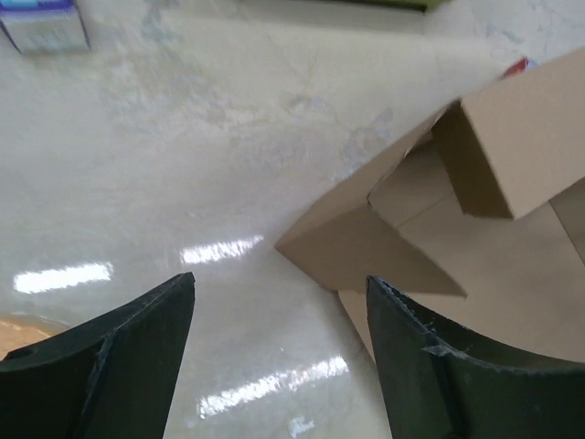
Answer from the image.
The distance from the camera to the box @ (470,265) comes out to 37 cm.
